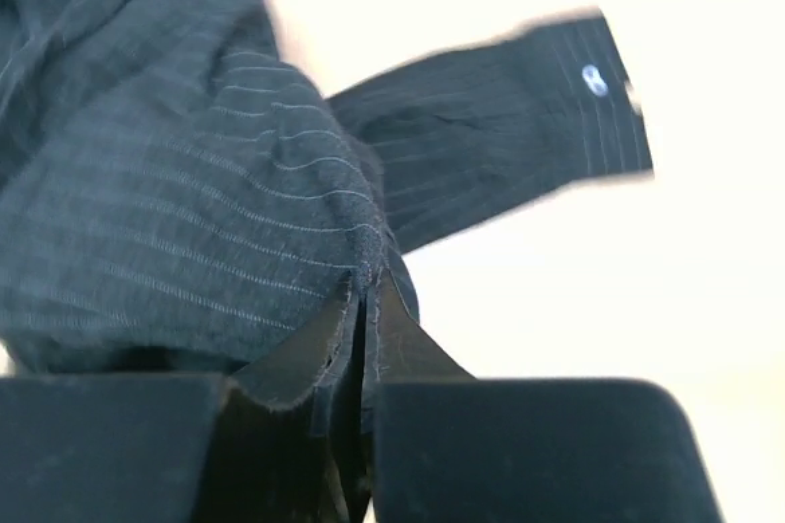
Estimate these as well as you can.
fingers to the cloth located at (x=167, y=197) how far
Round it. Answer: 13 cm, roughly.
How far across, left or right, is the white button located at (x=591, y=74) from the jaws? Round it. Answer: 14 cm right, more or less.
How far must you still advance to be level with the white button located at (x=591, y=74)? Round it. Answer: About 20 cm along the axis.
